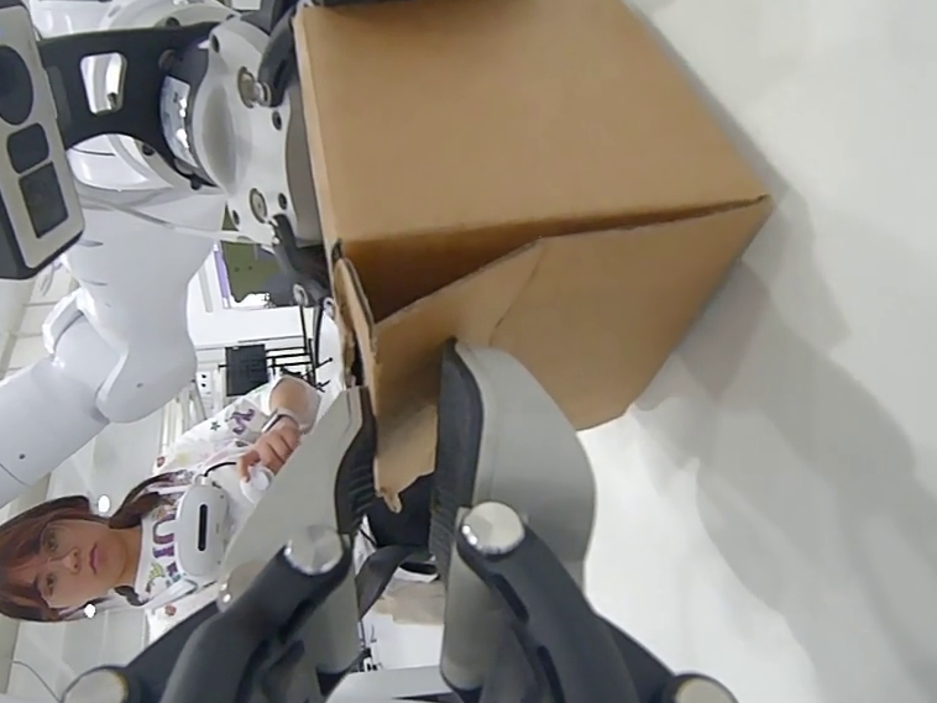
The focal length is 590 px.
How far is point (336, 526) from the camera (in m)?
0.095
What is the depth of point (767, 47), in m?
0.108
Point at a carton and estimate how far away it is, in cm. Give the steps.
Pixel: (517, 157)
Edge pixels: (334, 255), (764, 181)
Span in pixels = √((764 − 334)² + (255 − 181)²) = 436 px
True span ≈ 8.2 cm
Distance = focal length × true span / span in pixels = 590 × 8.2 / 436 = 11.1 cm
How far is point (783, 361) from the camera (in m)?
0.116
